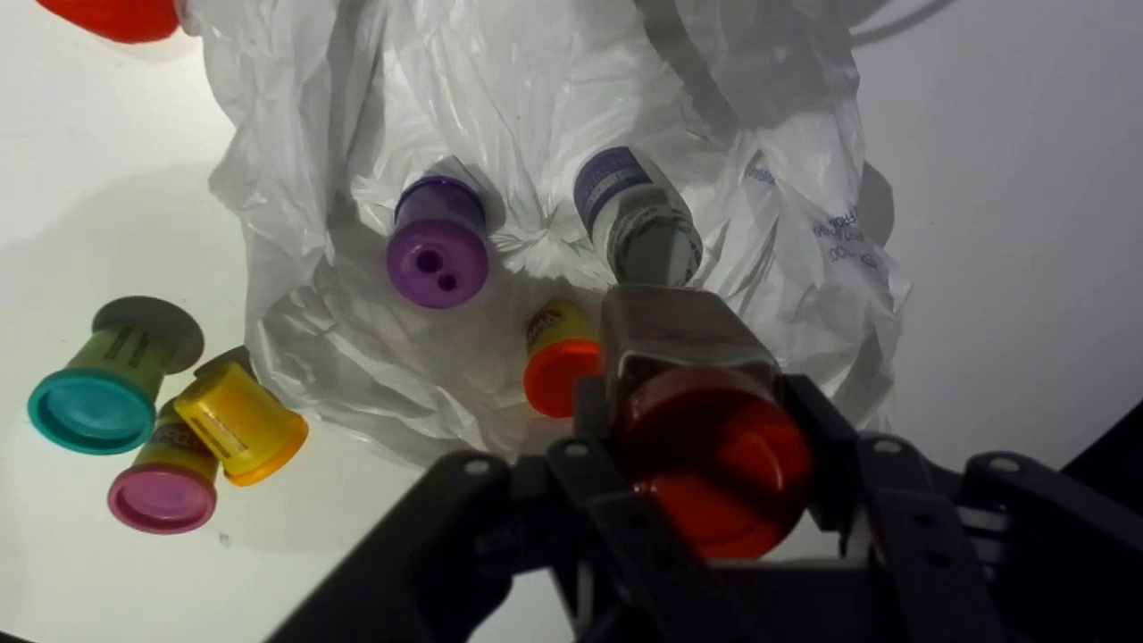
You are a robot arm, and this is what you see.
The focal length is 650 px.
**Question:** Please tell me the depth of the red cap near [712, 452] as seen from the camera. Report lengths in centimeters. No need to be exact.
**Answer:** approx. 13 centimeters

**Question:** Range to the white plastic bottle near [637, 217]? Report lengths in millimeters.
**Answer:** approx. 273 millimeters

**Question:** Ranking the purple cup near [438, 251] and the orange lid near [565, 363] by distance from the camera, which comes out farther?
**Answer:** the orange lid

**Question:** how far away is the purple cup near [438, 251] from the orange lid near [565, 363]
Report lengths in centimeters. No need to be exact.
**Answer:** approx. 9 centimeters

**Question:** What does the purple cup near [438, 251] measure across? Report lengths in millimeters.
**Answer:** approx. 41 millimeters

